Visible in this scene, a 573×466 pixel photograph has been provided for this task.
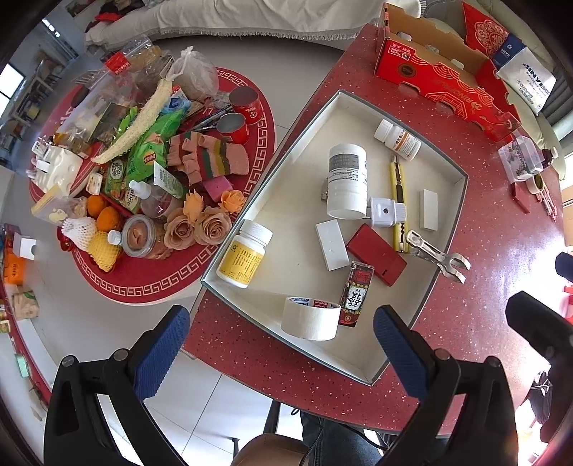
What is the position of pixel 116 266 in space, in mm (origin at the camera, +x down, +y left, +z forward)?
(56, 429, 457)

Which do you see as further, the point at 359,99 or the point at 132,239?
the point at 132,239

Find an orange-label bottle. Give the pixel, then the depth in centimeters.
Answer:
[398,139], 21.6 centimeters

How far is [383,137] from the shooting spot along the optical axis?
0.227 metres

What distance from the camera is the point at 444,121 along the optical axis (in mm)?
251

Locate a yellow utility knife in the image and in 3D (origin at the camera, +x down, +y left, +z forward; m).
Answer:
(398, 186), at (-0.068, -0.140, 0.228)

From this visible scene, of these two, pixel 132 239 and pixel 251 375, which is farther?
pixel 132 239

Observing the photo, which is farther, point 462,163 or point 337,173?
point 462,163

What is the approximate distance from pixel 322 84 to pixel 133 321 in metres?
1.069

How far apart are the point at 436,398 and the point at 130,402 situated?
9.6 centimetres

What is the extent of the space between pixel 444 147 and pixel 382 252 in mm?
217

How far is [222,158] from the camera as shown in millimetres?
417

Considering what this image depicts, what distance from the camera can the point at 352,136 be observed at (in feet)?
0.820

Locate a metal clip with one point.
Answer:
(437, 255)

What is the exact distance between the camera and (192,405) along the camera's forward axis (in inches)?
28.71

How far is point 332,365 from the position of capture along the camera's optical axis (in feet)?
0.624

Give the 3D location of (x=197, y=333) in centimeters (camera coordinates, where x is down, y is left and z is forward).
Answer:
(10.5, 9.9, 23.3)

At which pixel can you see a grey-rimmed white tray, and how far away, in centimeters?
(462,172), 20.6 centimeters

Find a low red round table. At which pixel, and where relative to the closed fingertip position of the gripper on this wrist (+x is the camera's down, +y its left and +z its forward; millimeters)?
(173, 282), offset (49, 239, 313)

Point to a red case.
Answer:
(376,255)

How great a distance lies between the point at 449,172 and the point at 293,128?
22.3cm

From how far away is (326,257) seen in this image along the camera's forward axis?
221 mm

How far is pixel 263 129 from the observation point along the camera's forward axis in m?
0.473
